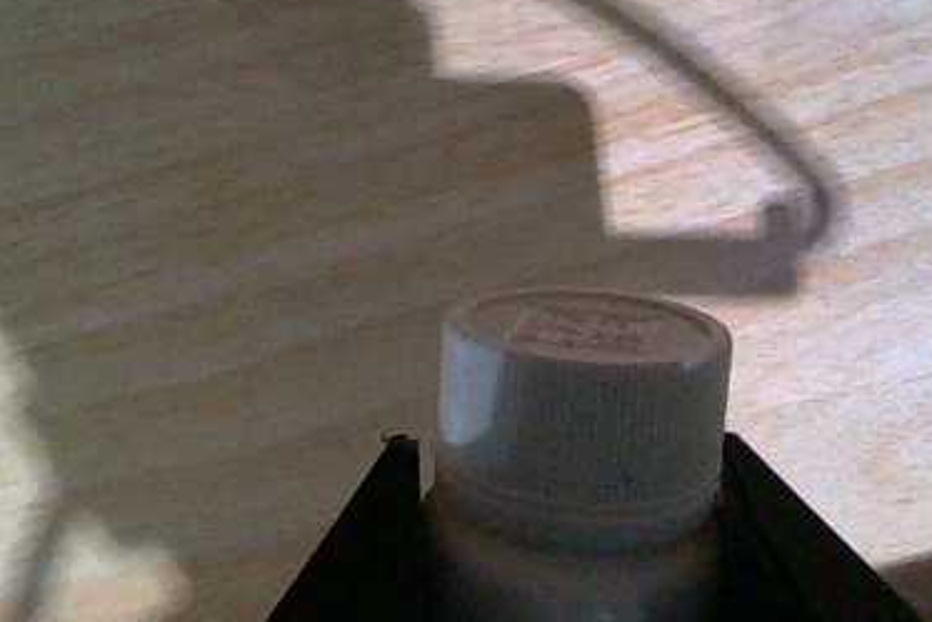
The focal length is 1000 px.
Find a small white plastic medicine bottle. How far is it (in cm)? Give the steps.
Location: (580, 398)
Edge pixels: (434, 561), (716, 580)
Span in pixels = √((716 − 434)² + (580 − 561)²) = 283 px
Physical span ≈ 2.5 cm
Depth = focal length × physical span ÷ span in pixels = 1000 × 2.5 ÷ 283 = 8.8 cm
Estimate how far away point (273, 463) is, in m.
0.208
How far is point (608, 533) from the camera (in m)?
0.083
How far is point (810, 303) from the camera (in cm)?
20.2
